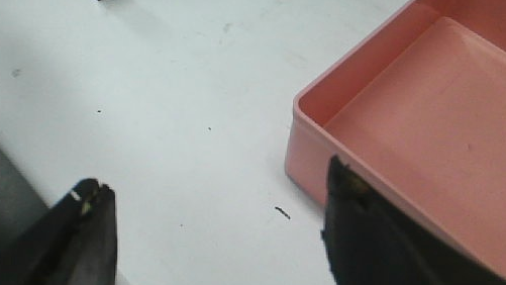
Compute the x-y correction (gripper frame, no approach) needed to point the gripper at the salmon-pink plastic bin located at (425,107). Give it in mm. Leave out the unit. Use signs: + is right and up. 213, -136
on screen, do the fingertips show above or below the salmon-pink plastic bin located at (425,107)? below
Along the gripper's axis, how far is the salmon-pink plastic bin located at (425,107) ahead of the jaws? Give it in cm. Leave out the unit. 36.2
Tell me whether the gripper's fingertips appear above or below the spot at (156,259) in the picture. above
